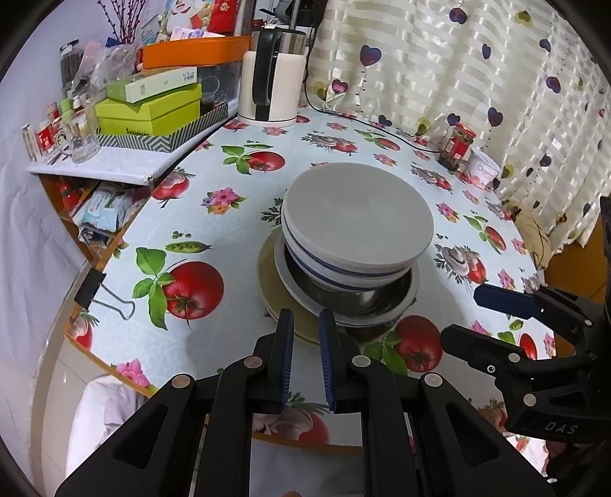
**Question:** Checking: how far is point (387, 182) from my camera right now?
A: 322 millimeters B: 58 millimeters C: 182 millimeters D: 102 millimeters
**Answer:** C

**Question:** Judging from the image, how far is point (353, 375) from point (178, 157)?
A: 454 millimeters B: 638 millimeters
**Answer:** A

**Question:** Depth reading at point (371, 379)?
A: 47 millimeters B: 69 millimeters
**Answer:** B

**Question:** depth from camera for point (353, 375)
A: 115 millimeters B: 74 millimeters
**Answer:** B

**Question:** I want to know how far point (489, 377) is from the camera.
A: 44 millimeters B: 21 millimeters C: 196 millimeters D: 93 millimeters
**Answer:** C

**Question:** Estimate, in the real 3D scene, the distance from point (489, 377) to point (387, 182).
A: 392 millimeters B: 570 millimeters C: 270 millimeters
**Answer:** C

